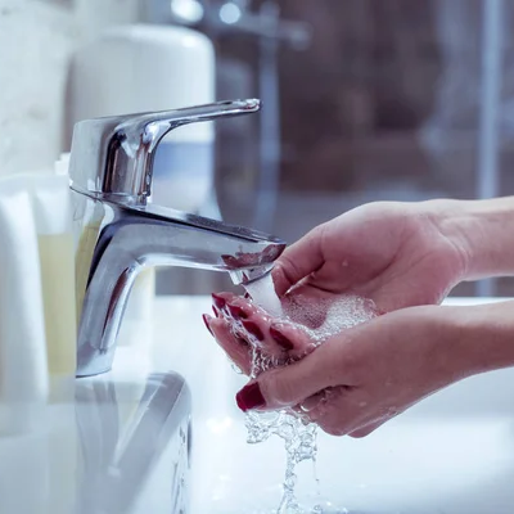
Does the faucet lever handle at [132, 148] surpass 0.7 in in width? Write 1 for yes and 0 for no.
1
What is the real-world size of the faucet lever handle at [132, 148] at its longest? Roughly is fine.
4 in
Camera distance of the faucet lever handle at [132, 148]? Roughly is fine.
29 in
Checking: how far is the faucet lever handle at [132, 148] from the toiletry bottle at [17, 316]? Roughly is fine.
4 in
